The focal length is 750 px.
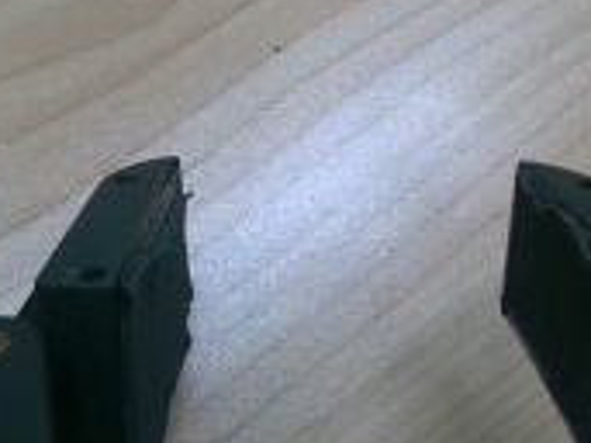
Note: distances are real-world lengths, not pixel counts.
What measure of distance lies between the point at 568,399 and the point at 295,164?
60 millimetres

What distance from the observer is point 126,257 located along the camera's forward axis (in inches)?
2.92

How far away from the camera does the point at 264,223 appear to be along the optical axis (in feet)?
0.406

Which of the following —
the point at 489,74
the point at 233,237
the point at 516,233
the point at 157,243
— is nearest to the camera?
the point at 157,243

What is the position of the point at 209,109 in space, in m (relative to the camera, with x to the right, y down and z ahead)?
(-0.015, -0.019, 0.131)

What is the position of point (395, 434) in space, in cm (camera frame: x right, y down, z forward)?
(1.5, 3.2, 11.3)

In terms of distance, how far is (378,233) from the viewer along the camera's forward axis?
12.6cm

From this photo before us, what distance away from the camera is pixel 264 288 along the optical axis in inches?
4.68

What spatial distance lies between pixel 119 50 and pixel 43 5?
1.6 centimetres

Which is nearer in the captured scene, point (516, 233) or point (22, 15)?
point (516, 233)

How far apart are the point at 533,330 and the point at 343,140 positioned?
0.165 feet

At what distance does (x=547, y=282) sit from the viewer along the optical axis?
0.308 feet

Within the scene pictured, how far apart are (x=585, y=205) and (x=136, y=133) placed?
7.3 cm

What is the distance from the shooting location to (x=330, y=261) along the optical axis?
12.3 centimetres

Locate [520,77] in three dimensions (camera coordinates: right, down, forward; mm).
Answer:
(43, -28, 145)

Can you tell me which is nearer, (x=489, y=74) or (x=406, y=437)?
(x=406, y=437)

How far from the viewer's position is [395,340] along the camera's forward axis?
119 millimetres

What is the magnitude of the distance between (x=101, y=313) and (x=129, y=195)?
20 mm

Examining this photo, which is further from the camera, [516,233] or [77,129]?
[77,129]

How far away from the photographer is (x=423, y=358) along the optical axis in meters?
0.118

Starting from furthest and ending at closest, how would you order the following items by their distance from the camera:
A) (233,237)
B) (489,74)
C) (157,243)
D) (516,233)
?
(489,74), (233,237), (516,233), (157,243)

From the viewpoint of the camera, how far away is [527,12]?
5.98 inches
